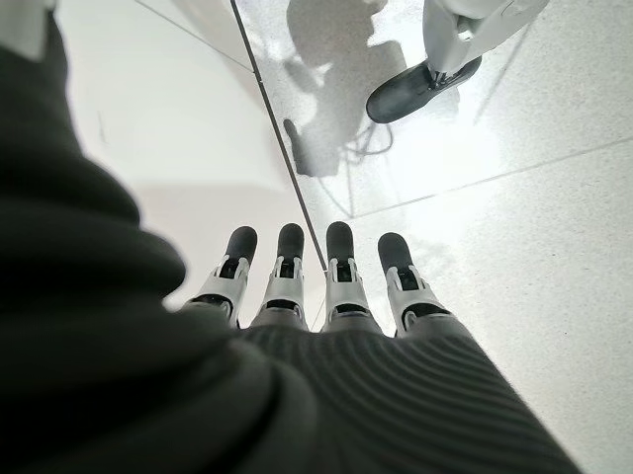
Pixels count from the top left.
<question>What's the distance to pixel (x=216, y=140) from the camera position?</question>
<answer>340 mm</answer>
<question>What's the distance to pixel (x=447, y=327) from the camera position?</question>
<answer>77 mm</answer>
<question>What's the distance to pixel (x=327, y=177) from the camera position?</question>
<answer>594 mm</answer>
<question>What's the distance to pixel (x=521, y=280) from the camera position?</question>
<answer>545 mm</answer>
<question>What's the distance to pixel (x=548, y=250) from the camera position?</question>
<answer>529 mm</answer>
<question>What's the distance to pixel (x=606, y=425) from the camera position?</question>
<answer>537 mm</answer>
